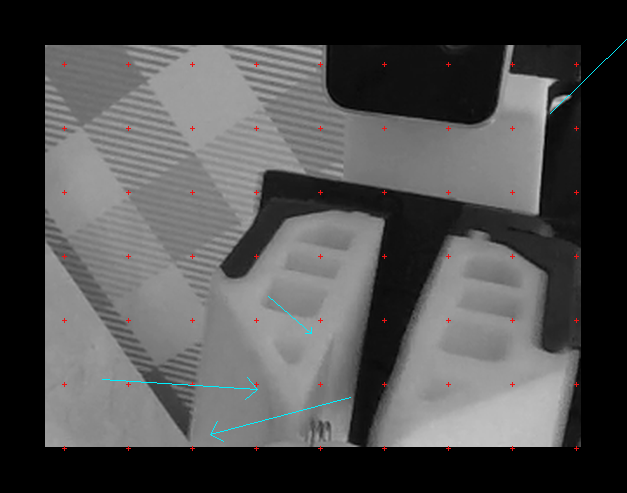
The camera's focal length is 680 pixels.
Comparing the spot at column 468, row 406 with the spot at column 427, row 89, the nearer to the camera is the spot at column 468, row 406.
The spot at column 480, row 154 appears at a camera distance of 169 mm.
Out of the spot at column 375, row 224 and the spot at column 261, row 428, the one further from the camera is the spot at column 375, row 224.
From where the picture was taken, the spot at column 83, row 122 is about 709 mm away.
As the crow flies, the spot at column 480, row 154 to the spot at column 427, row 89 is 23 mm.
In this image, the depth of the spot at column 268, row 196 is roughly 168 mm.
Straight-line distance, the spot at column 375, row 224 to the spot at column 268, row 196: 35 mm.
